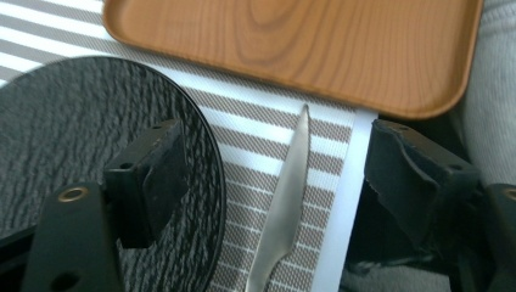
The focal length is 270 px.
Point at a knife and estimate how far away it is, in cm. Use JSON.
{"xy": [286, 201], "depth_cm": 17.3}
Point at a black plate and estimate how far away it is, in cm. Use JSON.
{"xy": [73, 133], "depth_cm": 18.8}
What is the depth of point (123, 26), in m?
0.212
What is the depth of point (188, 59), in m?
0.192
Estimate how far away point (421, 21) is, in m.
0.191
